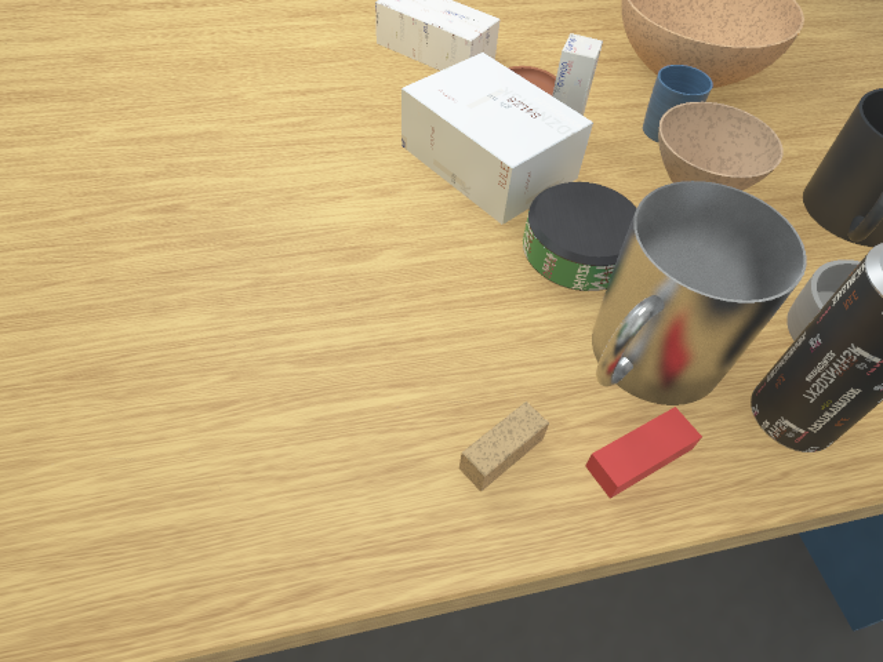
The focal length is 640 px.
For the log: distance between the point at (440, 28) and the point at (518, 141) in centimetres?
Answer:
19.0
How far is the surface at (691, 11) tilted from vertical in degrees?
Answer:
39
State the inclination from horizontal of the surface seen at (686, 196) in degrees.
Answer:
90
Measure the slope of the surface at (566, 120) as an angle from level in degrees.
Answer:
0
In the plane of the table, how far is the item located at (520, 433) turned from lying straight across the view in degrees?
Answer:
41
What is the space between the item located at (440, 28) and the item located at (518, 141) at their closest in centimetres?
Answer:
4.3
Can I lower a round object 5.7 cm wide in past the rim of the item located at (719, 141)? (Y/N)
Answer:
Y.
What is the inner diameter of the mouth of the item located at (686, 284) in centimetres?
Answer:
9.0
